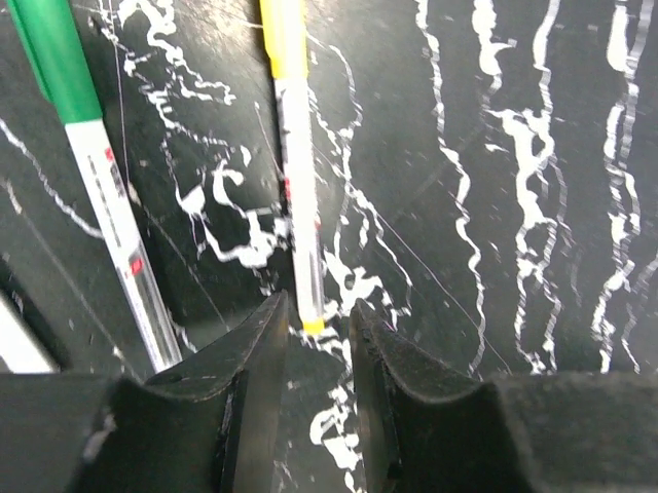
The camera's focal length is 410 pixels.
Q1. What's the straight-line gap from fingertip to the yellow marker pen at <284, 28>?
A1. approx. 9.0 cm

